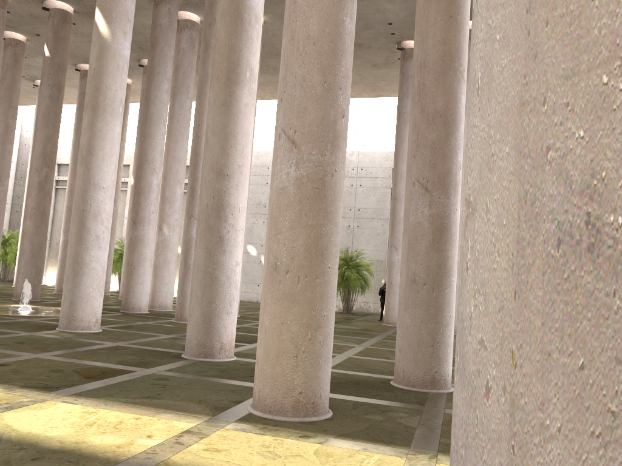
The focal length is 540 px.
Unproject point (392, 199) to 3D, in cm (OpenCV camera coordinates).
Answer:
(300, -122, 1980)

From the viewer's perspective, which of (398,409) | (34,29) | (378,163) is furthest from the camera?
(378,163)

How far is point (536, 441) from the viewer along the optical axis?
1.05m

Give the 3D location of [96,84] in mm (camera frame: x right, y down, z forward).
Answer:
(-4470, -3100, 11245)

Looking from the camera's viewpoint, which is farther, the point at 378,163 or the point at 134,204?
the point at 378,163

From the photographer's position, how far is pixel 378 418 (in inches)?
219

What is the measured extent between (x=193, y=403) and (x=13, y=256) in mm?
29500

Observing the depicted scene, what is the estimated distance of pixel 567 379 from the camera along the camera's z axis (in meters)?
1.03

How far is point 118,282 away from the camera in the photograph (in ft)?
93.2

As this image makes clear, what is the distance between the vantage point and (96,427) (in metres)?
4.53

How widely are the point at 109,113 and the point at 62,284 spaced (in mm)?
15169

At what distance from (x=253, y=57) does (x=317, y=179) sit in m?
4.47

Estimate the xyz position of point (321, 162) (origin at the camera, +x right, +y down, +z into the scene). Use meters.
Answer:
(0.10, -0.72, 5.49)

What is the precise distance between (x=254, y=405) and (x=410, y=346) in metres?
2.74

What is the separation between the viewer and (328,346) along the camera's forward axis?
18.0 feet

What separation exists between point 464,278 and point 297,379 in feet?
13.8

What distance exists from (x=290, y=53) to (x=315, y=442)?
3855 mm

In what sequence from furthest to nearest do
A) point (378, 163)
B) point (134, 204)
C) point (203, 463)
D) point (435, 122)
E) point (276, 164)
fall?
point (378, 163), point (134, 204), point (435, 122), point (276, 164), point (203, 463)

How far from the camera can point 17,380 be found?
6093mm

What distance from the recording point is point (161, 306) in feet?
59.8

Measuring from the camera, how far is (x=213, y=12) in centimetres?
1519

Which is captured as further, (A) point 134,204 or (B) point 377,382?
(A) point 134,204

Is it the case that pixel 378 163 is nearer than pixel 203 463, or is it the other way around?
pixel 203 463
